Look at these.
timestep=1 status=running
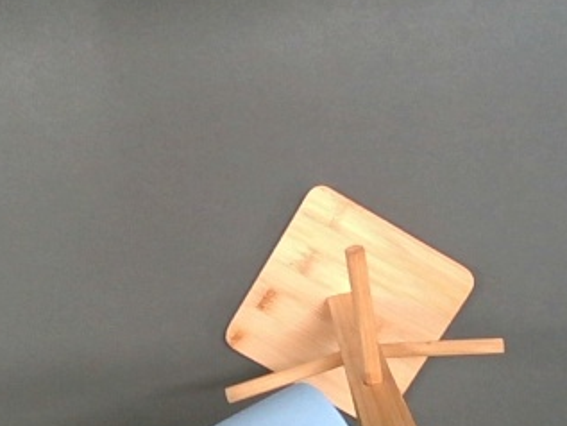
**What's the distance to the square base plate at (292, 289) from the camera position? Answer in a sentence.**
The square base plate at (292, 289) appears at a camera distance of 59.1 cm.

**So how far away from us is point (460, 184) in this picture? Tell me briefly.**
Point (460, 184) has a depth from the camera of 58.8 cm.

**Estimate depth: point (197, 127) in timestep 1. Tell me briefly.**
Point (197, 127) in timestep 1 is at a depth of 58.1 cm.

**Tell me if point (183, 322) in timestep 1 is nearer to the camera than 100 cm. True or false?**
true

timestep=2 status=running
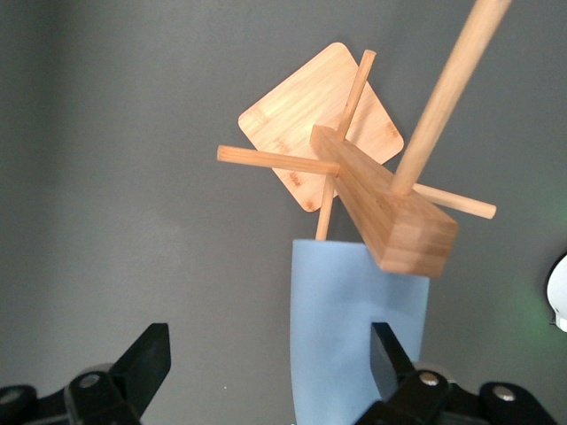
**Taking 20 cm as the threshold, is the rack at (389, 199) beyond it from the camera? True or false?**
false

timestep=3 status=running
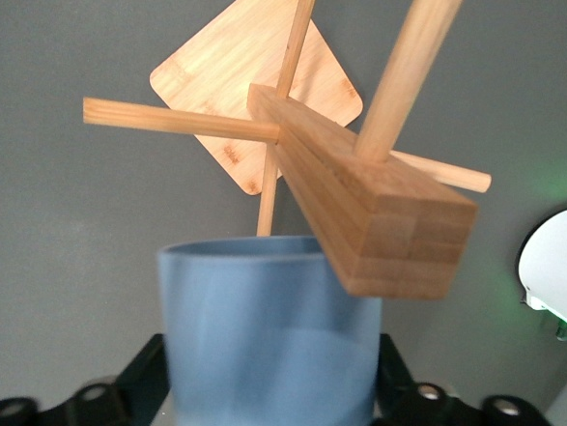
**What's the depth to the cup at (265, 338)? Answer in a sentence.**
The estimated depth of the cup at (265, 338) from the camera is 10.3 cm.

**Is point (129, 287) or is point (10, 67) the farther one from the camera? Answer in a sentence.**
Comparing how far point (129, 287) and point (10, 67) are from the camera, the farther is point (129, 287).

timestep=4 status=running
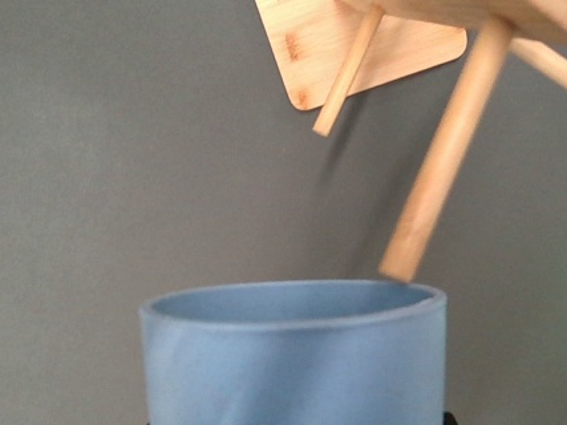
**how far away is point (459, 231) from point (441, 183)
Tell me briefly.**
Point (441, 183) and point (459, 231) sit about 40.3 cm from each other.

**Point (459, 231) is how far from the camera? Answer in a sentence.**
From where the picture was taken, point (459, 231) is about 51.9 cm away.

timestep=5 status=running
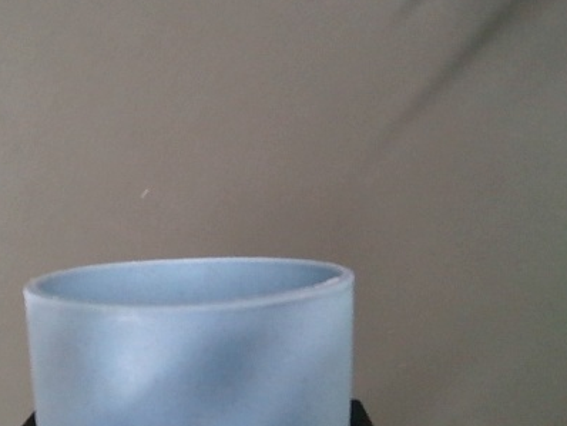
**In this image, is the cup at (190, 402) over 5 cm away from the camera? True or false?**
true

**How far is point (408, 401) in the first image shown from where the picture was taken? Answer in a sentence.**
The image puts point (408, 401) in the first image shown at a depth of 60.9 cm.

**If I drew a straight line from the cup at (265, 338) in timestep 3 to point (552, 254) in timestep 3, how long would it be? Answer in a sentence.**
The vector from the cup at (265, 338) in timestep 3 to point (552, 254) in timestep 3 has a length of 51.7 cm.

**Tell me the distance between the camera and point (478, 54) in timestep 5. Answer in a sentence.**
Point (478, 54) in timestep 5 has a depth from the camera of 50.9 cm.

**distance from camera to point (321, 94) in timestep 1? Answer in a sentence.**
From where the picture was taken, point (321, 94) in timestep 1 is about 57.9 cm away.

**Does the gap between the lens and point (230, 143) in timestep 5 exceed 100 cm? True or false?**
false

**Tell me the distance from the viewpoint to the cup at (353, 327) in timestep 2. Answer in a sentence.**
In camera coordinates, the cup at (353, 327) in timestep 2 has a depth of 16.2 cm.

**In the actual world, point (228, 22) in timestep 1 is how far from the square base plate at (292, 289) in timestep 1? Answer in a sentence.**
As the crow flies, point (228, 22) in timestep 1 to the square base plate at (292, 289) in timestep 1 is 22.7 cm.

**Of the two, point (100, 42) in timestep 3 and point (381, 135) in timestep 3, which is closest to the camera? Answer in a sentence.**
Between point (100, 42) in timestep 3 and point (381, 135) in timestep 3, the lens is nearest to point (381, 135) in timestep 3.

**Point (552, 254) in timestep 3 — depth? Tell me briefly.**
Point (552, 254) in timestep 3 sits 47.8 cm from the camera.

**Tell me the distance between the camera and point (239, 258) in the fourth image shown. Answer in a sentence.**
Point (239, 258) in the fourth image shown is at a depth of 51.7 cm.

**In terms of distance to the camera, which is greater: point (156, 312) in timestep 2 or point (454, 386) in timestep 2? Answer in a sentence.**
Of point (156, 312) in timestep 2 and point (454, 386) in timestep 2, the more distant from the viewpoint is point (156, 312) in timestep 2.

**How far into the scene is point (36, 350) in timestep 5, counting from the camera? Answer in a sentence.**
From the lens, point (36, 350) in timestep 5 is about 10.4 cm away.

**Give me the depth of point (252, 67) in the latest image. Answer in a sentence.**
The depth at point (252, 67) in the latest image is 49.7 cm.

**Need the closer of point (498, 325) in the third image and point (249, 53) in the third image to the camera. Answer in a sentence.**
Comparing point (498, 325) in the third image and point (249, 53) in the third image, the smaller distance from the camera belongs to point (249, 53) in the third image.

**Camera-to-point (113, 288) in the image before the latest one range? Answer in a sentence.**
The depth of point (113, 288) in the image before the latest one is 52.3 cm.

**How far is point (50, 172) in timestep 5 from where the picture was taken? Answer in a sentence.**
The image puts point (50, 172) in timestep 5 at a depth of 51.8 cm.

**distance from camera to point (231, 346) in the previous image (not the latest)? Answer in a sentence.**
The distance between the camera and point (231, 346) in the previous image (not the latest) comes out to 9.5 cm.

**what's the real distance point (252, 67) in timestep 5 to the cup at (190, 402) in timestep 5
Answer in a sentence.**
The actual distance between point (252, 67) in timestep 5 and the cup at (190, 402) in timestep 5 is close to 43.4 cm.

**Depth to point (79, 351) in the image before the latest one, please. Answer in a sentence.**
Point (79, 351) in the image before the latest one has a depth from the camera of 54.9 cm.

